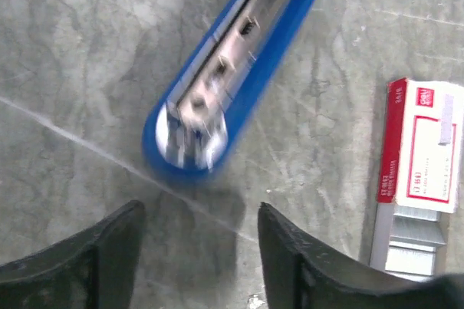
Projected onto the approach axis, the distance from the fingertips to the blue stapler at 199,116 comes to 0.5 inches.
